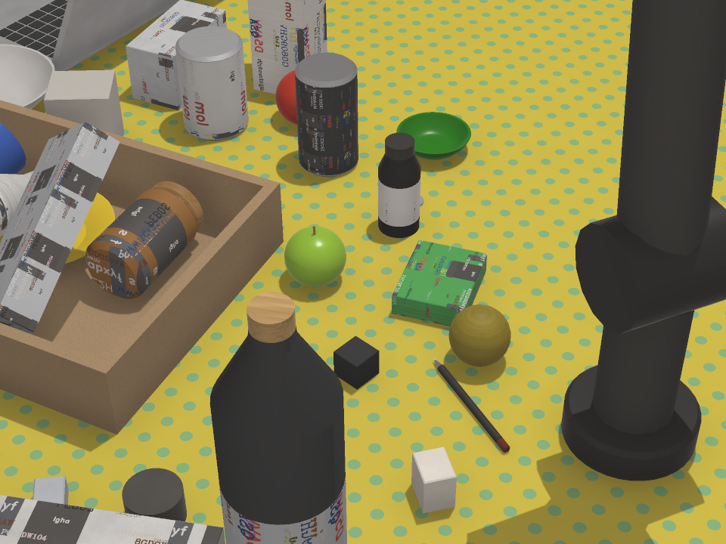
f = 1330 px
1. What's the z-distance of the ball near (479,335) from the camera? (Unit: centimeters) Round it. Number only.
119
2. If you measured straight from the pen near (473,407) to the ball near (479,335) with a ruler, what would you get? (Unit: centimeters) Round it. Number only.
6
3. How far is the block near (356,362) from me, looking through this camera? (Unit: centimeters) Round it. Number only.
119
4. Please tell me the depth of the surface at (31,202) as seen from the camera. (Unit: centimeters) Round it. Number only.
125
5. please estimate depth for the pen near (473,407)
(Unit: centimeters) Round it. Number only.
118
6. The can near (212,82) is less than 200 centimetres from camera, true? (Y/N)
Y
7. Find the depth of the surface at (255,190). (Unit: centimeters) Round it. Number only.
133
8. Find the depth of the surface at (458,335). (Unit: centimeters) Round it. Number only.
120
